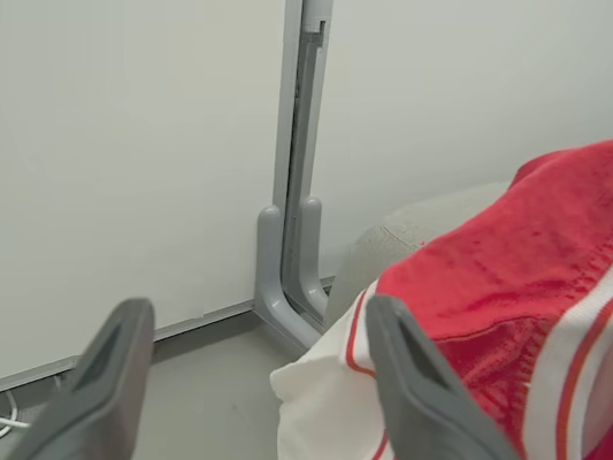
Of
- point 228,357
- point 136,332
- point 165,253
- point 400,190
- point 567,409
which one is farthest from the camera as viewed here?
point 400,190

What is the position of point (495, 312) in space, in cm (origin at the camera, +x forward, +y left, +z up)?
(17.8, -6.0, -2.6)

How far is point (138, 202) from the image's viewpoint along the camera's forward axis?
0.727 meters

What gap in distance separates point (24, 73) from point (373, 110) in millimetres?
514

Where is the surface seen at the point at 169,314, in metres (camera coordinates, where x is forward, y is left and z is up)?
(0.824, 0.204, -0.127)

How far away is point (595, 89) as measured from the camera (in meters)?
1.242

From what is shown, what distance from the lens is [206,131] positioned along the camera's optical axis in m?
0.749

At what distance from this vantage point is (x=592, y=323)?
0.160m

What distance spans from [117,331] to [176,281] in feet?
2.442

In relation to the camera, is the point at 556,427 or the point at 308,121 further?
the point at 308,121

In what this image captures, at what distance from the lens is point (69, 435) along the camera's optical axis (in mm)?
70

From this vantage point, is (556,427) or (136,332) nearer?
(136,332)

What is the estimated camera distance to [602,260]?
0.169 m

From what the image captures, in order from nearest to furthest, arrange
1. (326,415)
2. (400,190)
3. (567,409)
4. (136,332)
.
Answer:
(136,332), (567,409), (326,415), (400,190)

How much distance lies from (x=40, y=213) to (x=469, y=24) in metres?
0.722

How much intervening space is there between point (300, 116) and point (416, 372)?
777 millimetres

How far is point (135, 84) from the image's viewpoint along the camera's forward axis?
66.5cm

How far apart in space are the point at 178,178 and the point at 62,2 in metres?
0.250

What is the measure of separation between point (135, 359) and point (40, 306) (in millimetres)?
690

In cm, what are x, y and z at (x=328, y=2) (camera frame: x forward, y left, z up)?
(78.0, -2.9, 30.5)

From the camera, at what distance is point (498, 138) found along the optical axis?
1.120 metres

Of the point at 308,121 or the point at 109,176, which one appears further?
the point at 308,121

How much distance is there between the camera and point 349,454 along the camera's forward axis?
0.219m
